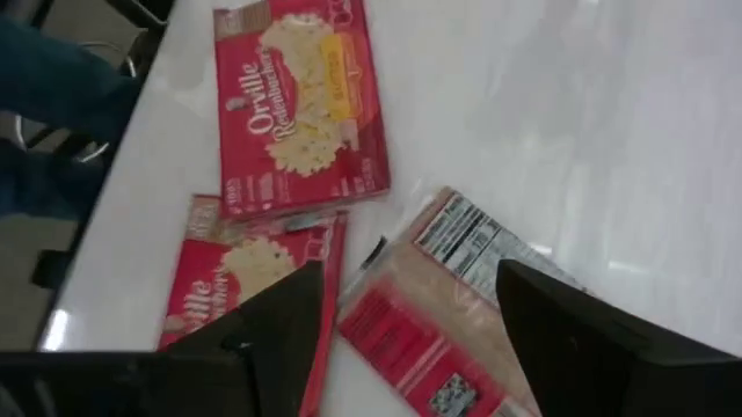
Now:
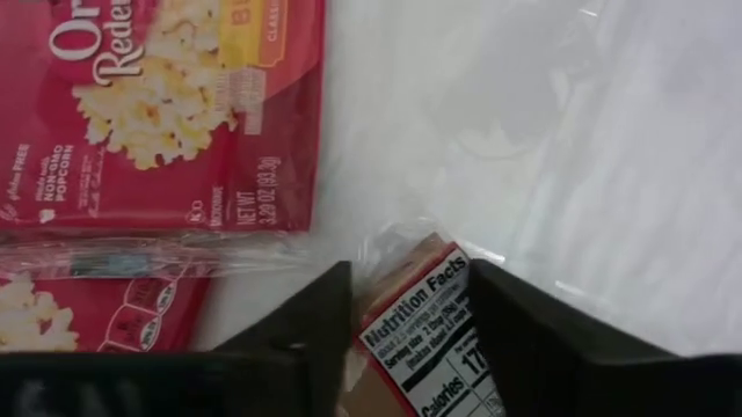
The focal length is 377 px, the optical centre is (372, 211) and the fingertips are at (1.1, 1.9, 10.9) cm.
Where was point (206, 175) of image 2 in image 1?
[337, 173]
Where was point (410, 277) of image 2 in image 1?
[437, 211]
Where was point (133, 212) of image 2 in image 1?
[306, 196]
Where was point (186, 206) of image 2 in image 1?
[330, 189]
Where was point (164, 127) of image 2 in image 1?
[312, 155]
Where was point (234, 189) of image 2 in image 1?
[351, 176]
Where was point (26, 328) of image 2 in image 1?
[269, 257]
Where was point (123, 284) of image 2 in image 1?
[307, 231]
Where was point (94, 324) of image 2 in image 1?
[298, 251]
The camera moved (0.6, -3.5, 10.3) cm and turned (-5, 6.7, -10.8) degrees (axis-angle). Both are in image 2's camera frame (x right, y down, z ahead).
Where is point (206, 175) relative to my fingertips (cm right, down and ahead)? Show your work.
In image 1: (337, 173)
Lens distortion: small
Corrected for the turn = (337, 173) rotated by (5, -6.7, 10.8) degrees = (302, 128)
Shift in x = 302 − 206 = 96 px
Pixels from centre = 302 − 372 = -70 px
Depth = (focal length × move right − pixels from centre × move ahead) / shift = (377 × 0.6 − (-70) × 10.3) / 96 = (226.2 − (-721)) / 96 = 947.2 / 96 = 9.9 cm
Right of the camera = (x − centre x) × depth / focal length = (206 − 372) × 9.9 / 377 = -4.4 cm
Down from the camera = (y − centre y) × depth / focal length = (175 − 211) × 9.9 / 377 = -0.9 cm
From the fingertips = (right, down, depth) − fingertips = (-4.4, -0.9, 9.9) − (1.1, 1.9, 10.9) = (-5.5, -2.8, -1.0) cm
If I closed now, would that point be between the fingertips? no
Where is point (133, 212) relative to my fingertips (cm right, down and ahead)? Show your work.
In image 1: (306, 196)
Lens distortion: small
Corrected for the turn = (306, 196) rotated by (5, -6.7, 10.8) degrees = (266, 145)
Shift in x = 266 − 133 = 133 px
Pixels from centre = 266 − 372 = -106 px
Depth = (focal length × move right − pixels from centre × move ahead) / shift = (377 × 0.6 − (-106) × 10.3) / 133 = (226.2 − (-1091.8)) / 133 = 1318 / 133 = 9.9 cm
Right of the camera = (x − centre x) × depth / focal length = (133 − 372) × 9.9 / 377 = -6.3 cm
Down from the camera = (y − centre y) × depth / focal length = (212 − 211) × 9.9 / 377 = 0.0 cm
From the fingertips = (right, down, depth) − fingertips = (-6.3, 0.0, 9.9) − (1.1, 1.9, 10.9) = (-7.4, -1.9, -1.0) cm
If I closed now, would that point be between the fingertips? no
